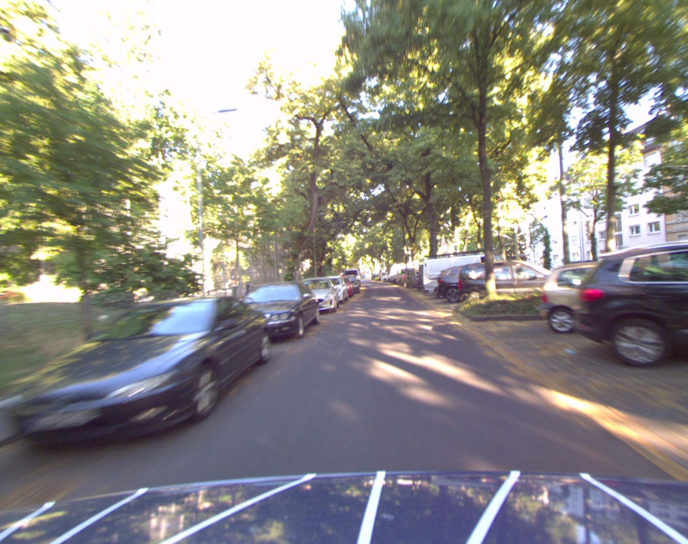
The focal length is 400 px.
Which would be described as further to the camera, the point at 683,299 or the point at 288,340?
the point at 288,340

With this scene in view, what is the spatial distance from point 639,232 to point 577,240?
44.9 feet

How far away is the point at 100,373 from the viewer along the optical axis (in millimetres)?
4346

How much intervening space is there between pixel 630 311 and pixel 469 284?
9198 mm

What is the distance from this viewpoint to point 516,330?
31.1ft

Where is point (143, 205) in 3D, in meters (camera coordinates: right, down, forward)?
(-4.69, -1.57, 9.94)

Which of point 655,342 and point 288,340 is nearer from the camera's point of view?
point 655,342

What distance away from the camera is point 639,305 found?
197 inches

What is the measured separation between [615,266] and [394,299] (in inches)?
686

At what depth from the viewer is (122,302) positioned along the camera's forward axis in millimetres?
15298

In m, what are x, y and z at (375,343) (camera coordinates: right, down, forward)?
(0.76, 1.64, 9.05)

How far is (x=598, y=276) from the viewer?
215 inches

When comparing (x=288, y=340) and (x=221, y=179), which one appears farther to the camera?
(x=221, y=179)

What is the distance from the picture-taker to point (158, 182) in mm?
9614

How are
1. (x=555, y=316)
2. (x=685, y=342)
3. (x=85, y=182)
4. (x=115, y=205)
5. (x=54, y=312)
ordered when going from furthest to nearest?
(x=54, y=312), (x=85, y=182), (x=115, y=205), (x=555, y=316), (x=685, y=342)

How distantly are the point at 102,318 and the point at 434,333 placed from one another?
1081 cm

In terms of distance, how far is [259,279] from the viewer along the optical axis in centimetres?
2978

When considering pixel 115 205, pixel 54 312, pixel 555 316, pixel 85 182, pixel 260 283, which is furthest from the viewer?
pixel 260 283

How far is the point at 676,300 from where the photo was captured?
15.5 feet

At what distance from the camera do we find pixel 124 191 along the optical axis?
9.57 metres

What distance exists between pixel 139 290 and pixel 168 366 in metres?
12.6

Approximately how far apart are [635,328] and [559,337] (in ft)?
8.65

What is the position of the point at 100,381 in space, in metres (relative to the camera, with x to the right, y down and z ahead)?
(-2.36, 1.08, 4.15)
